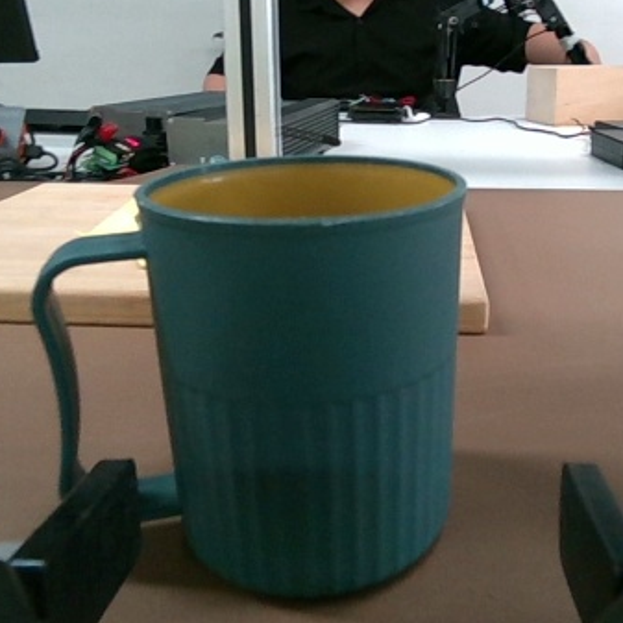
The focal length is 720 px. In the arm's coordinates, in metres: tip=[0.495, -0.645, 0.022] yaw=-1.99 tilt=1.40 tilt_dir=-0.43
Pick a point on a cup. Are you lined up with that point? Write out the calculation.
Cup: pixel (305, 370)
Spot straight below the gripper: (348, 502)
Error right in the picture ≈ -0.009 m
Error up in the picture ≈ -0.002 m
Picture right, in the arm's axes = (cos(yaw), sin(yaw)) = (cos(-1.99), sin(-1.99)) = (-0.407, -0.913)
Picture up, in the arm's axes = (-sin(yaw), cos(yaw)) = (0.913, -0.407)
Move = error right × picture right + error up × picture up = -0.009 × (-0.407, -0.913) + (-0.002) × (0.913, -0.407) = (0.002, 0.009) m
Goal = tip + move = (0.495, -0.645) + (0.002, 0.009) = (0.497, -0.636) m
Distance to move = √(0.002² + 0.009²) = 0.009 m
Lined up (within 0.02 m)? 0.009 < 0.02, so yes
